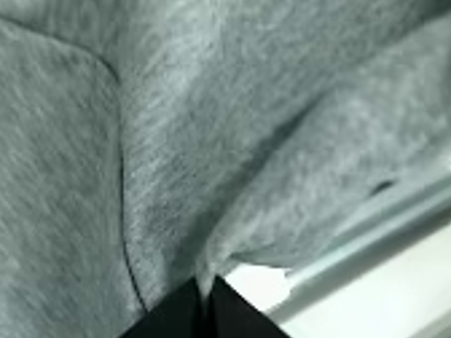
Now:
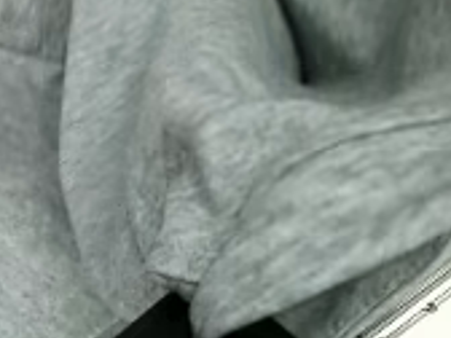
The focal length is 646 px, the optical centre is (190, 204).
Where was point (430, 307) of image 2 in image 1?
out of view
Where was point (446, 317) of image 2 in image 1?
out of view
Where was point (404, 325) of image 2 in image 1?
out of view
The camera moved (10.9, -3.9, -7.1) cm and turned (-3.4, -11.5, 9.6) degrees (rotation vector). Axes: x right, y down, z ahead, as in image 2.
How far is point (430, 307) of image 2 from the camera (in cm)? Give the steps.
Match in image 1: out of view, so can't triangulate
Depth by eye ≈ 45.1 cm
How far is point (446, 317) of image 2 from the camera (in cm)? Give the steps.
Match in image 1: out of view, so can't triangulate
Depth by eye ≈ 45.6 cm
